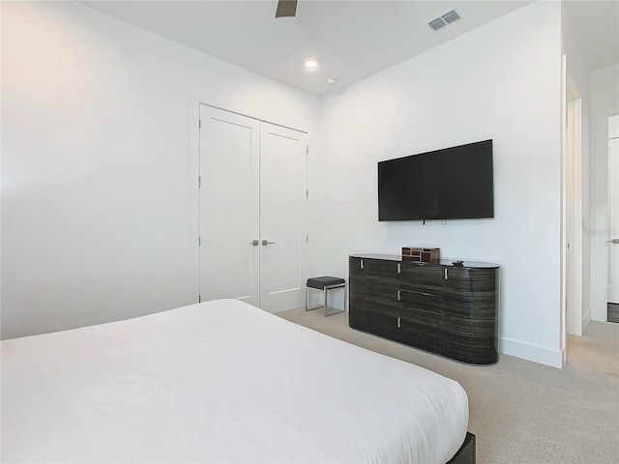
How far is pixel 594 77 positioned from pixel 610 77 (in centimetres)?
15

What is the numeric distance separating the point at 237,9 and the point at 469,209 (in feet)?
9.12

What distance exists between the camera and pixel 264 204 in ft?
12.9

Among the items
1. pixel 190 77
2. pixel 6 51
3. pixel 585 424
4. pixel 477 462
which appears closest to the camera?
pixel 477 462

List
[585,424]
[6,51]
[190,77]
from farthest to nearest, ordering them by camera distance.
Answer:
1. [190,77]
2. [6,51]
3. [585,424]

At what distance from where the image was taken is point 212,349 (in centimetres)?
137

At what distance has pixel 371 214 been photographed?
3881mm

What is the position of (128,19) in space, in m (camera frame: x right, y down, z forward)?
(-1.67, -1.95, 2.80)

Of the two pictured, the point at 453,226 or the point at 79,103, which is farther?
the point at 453,226

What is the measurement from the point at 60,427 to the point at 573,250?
432 cm

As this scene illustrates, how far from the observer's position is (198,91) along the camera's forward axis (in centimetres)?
332

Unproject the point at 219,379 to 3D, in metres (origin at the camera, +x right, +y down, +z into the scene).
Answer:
(-0.33, 0.53, 1.10)

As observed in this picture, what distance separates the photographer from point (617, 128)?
4418 millimetres

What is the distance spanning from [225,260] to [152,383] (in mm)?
2545

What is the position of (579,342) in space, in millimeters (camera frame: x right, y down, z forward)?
(2681, 1098, 3025)

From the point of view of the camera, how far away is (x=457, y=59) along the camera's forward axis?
3090 millimetres

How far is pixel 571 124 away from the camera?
3287 mm

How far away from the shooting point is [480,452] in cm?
153

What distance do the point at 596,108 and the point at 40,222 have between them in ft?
19.3

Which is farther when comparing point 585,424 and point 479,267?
point 479,267

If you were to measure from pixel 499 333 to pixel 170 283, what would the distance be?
10.6 ft

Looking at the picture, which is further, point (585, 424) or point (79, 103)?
point (79, 103)

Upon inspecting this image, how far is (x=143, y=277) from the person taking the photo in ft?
9.61
